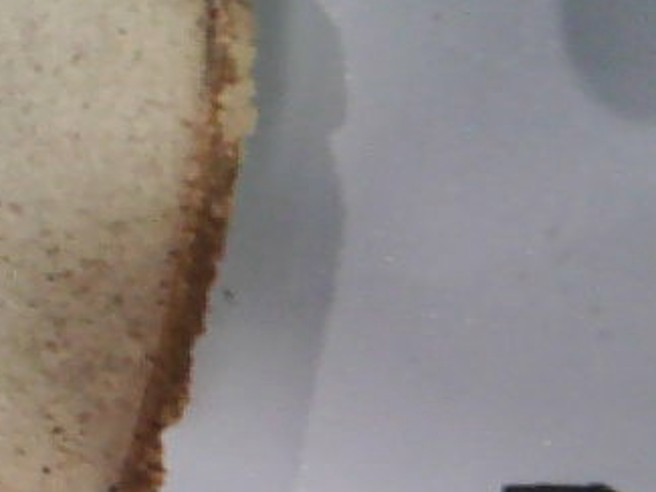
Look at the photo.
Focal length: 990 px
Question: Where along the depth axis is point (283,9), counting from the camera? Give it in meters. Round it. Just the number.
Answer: 0.20

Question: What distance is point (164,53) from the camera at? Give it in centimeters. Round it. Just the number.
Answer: 17

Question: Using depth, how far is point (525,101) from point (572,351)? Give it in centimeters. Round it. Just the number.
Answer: 5

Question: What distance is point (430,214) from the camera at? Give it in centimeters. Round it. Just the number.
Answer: 19

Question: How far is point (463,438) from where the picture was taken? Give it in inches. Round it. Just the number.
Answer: 7

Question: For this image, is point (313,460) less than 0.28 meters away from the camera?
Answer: Yes

